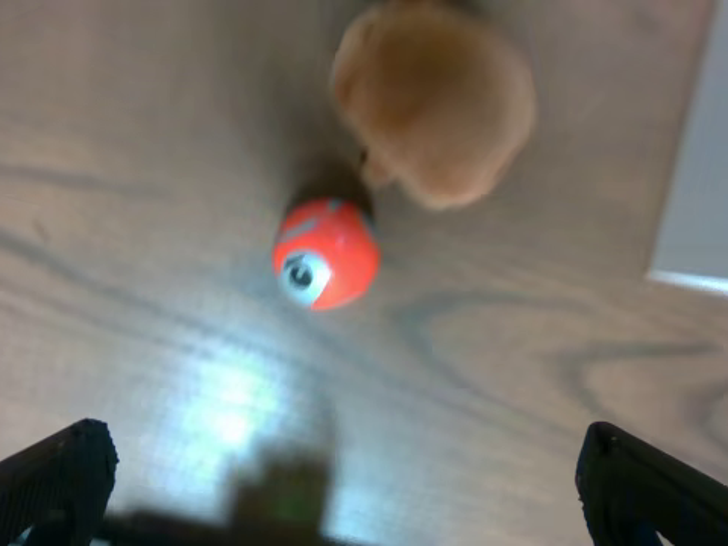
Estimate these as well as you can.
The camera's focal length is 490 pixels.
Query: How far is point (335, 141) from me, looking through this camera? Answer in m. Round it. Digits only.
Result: 0.30
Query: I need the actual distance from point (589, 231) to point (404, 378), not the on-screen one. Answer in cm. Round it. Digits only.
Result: 15
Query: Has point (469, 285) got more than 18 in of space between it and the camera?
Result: no
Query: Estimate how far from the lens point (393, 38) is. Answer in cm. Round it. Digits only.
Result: 23
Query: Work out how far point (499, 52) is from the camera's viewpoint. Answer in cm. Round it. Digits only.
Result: 23
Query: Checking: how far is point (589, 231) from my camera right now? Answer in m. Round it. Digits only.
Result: 0.32
